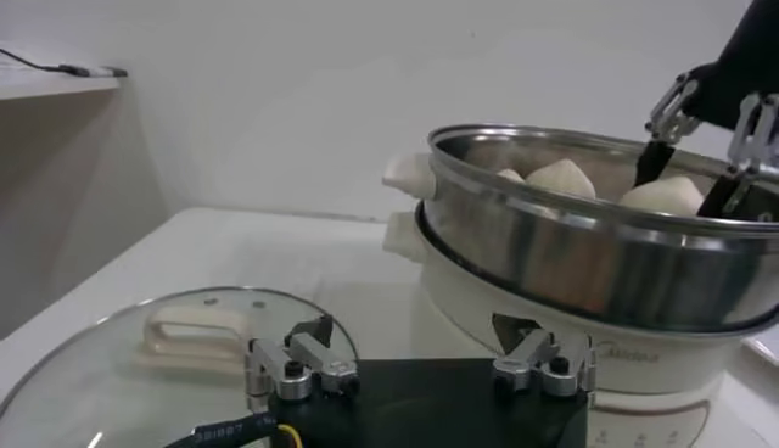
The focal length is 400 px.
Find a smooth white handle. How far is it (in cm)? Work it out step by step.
Pixel: (409, 177)
Opposite edges: (384, 176), (433, 176)
Size in pixels = 433 - 384 = 49 px
Real size ≈ 4.1 cm
Distance = focal length · real size / size in pixels = 400 · 4.1 / 49 = 33.5 cm
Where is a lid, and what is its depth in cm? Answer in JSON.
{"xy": [141, 379], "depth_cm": 35.4}
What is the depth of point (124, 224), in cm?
73.3
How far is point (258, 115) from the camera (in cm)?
65.6
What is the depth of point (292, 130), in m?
0.665
